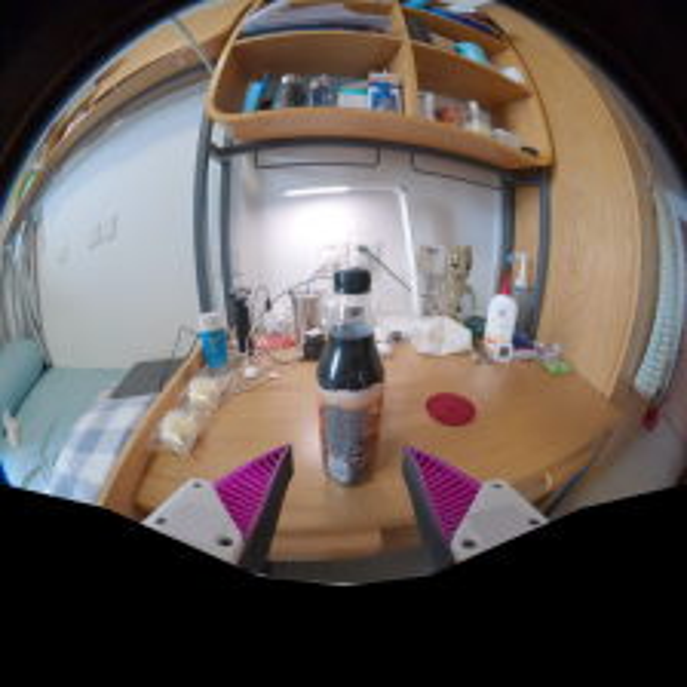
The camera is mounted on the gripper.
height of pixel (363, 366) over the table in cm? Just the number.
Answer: 16.4
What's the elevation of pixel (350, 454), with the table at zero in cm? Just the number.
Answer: 6.4
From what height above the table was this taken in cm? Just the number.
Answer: 27.7
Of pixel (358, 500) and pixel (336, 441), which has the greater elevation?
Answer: pixel (336, 441)
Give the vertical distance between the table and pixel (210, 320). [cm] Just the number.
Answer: 12.5
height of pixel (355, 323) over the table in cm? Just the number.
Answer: 19.7
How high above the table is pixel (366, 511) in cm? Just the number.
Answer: 0.0
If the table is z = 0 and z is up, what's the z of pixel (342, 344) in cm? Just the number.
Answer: 18.1
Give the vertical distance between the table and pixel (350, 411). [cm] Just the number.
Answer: 12.2
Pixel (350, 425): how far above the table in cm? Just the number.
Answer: 10.5
